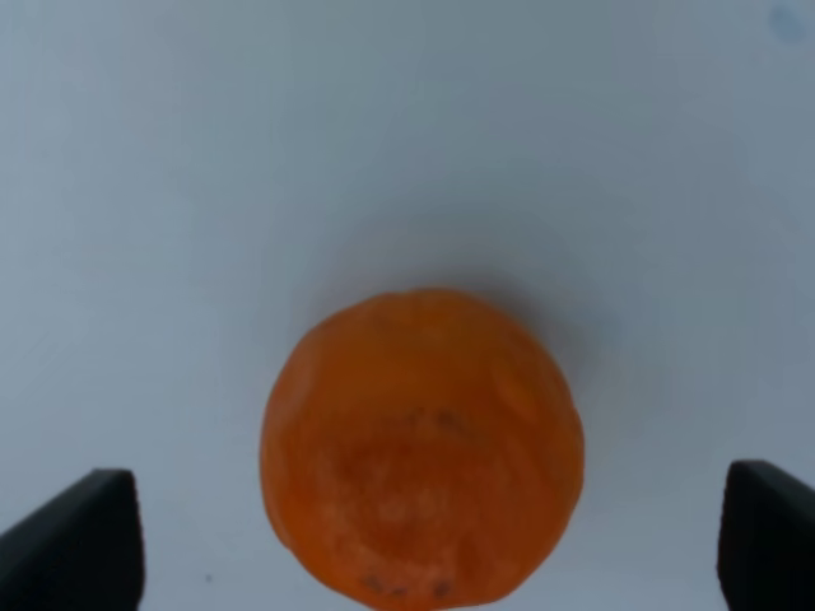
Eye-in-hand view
For this image, determine the depth of the orange near <423, 447>.
Approximately 0.157 metres.
